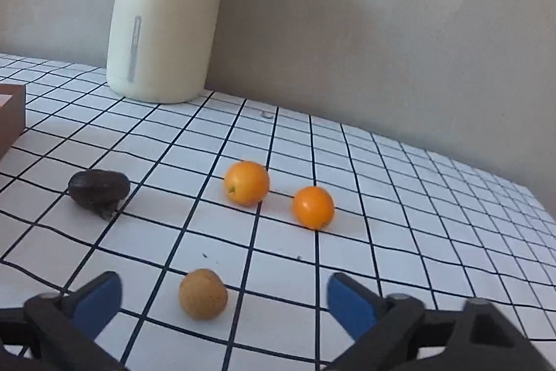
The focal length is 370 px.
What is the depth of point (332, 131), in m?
0.471
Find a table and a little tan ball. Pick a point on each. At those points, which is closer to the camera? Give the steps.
Table: pixel (407, 200), depth ≈ 34.9 cm
Little tan ball: pixel (202, 293), depth ≈ 17.6 cm
Comparison: 17.6 < 34.9
Answer: little tan ball
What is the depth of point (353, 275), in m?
0.239
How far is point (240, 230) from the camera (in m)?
0.260
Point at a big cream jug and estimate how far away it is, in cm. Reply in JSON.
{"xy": [164, 4], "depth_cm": 36.7}
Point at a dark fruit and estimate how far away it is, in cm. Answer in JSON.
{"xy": [99, 189], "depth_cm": 23.0}
